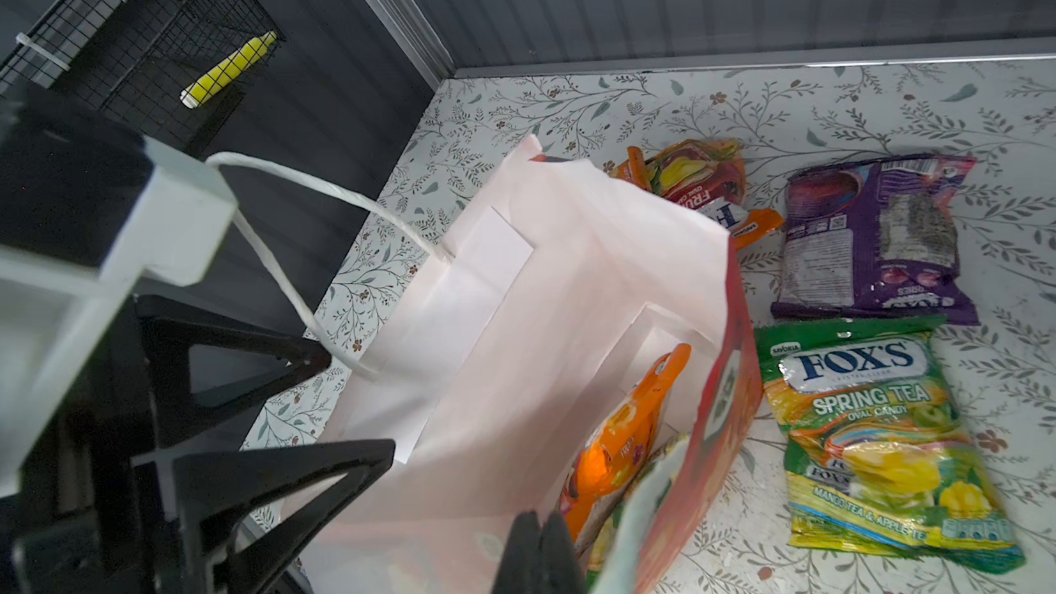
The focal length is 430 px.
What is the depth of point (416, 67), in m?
0.793
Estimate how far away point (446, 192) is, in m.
0.659
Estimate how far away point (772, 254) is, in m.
0.421
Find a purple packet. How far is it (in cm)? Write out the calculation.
Pixel: (880, 235)
Edges: (874, 317), (878, 158)
Apparent size = √((878 - 874)² + (317 - 158)²) = 159 px
Real size ≈ 13.5 cm
Depth = focal length × real size / apparent size = 430 × 13.5 / 159 = 36.5 cm
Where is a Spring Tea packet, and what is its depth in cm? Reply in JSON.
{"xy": [880, 441], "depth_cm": 29.9}
